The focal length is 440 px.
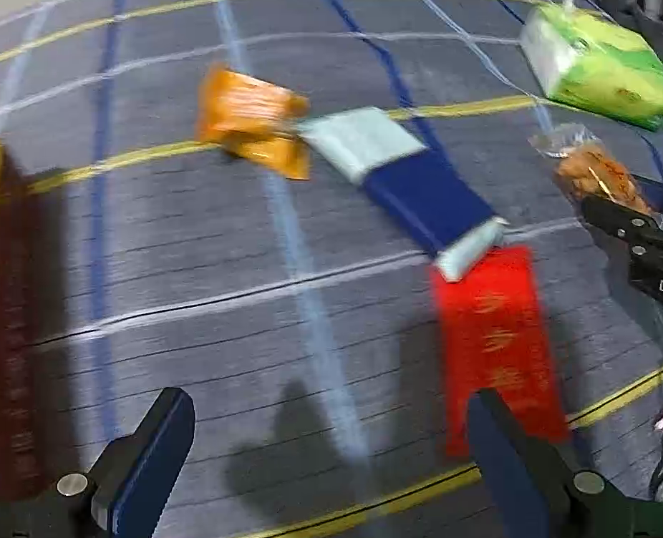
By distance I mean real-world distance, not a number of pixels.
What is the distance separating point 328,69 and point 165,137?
5.10 inches

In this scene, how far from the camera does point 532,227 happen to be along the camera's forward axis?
0.798 ft

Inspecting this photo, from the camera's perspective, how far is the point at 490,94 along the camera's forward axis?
1.003 ft

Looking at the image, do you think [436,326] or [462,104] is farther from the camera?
[462,104]

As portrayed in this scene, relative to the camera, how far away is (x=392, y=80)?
0.303 m

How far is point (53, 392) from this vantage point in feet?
0.567

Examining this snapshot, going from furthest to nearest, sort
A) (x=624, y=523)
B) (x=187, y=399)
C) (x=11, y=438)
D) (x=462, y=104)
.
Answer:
(x=462, y=104), (x=11, y=438), (x=187, y=399), (x=624, y=523)

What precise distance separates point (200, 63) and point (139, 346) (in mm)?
224

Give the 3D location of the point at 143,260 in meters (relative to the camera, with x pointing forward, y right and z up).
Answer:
(0.212, -0.096, 0.005)

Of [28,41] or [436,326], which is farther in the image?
[28,41]

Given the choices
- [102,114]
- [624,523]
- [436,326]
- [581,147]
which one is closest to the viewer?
[624,523]

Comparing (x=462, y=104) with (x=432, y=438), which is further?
(x=462, y=104)

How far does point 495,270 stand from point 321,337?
92 mm

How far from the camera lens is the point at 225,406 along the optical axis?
0.590ft

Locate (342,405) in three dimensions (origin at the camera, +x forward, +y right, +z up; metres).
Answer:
(0.185, 0.005, -0.059)

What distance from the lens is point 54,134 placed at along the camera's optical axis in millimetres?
258

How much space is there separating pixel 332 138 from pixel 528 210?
4.95 inches

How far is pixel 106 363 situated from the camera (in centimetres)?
18.3

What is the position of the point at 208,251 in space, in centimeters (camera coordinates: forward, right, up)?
(21.8, -6.2, 0.9)

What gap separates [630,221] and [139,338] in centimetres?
25.6

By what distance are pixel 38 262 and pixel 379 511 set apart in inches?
8.46

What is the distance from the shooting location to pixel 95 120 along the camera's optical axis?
0.869 feet

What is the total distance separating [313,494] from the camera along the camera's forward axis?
0.538 ft
